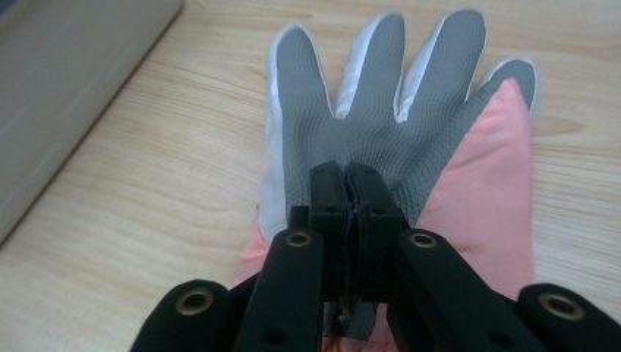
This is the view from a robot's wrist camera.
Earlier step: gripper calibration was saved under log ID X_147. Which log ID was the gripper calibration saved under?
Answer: X_147
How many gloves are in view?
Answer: One
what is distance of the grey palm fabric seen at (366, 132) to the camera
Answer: approximately 163 millimeters
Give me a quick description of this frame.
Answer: A black gripper is over a grey, white and pink glove lying on a light wood-grain surface.
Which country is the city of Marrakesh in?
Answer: Marrakesh is in Morocco.
